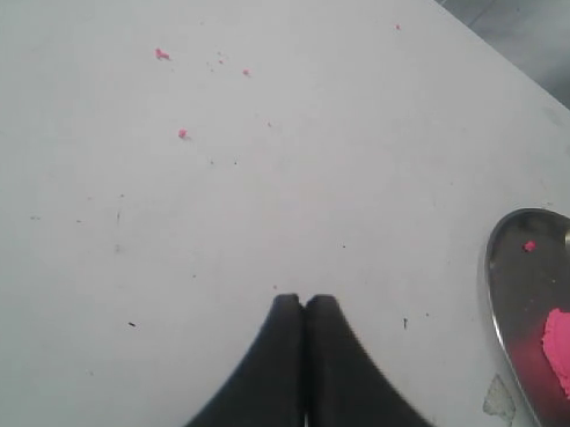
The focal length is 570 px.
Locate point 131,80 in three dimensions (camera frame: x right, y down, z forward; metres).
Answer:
(-0.086, -0.075, 0.319)

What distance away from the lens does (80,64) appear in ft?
1.00

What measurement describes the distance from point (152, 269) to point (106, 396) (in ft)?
0.19

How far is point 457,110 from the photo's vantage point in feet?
1.76

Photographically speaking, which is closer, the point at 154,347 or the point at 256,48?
the point at 154,347

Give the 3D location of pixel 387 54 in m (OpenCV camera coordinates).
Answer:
(0.096, -0.148, 0.525)

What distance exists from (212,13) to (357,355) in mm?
359

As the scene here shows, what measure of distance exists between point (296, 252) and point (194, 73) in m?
0.13

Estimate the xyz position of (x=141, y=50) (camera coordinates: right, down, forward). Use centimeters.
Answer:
(-8.5, -9.7, 33.8)

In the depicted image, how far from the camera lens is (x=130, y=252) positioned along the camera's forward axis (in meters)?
0.26

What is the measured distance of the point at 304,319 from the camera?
10.3 centimetres

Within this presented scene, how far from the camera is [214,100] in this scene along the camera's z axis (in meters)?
0.35

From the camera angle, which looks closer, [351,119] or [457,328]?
[457,328]

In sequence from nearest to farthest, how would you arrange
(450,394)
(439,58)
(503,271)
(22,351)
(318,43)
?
(22,351), (450,394), (503,271), (318,43), (439,58)

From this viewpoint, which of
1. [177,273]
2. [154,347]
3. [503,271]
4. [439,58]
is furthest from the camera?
[439,58]

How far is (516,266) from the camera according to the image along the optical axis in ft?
1.37

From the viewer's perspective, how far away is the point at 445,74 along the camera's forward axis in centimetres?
57.4

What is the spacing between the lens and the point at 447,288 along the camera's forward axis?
369 mm

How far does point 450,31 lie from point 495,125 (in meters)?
0.15

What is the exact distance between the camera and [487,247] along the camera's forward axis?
0.40m

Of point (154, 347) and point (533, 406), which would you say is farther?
point (533, 406)

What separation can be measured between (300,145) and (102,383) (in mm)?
203

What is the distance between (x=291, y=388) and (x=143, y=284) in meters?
0.18
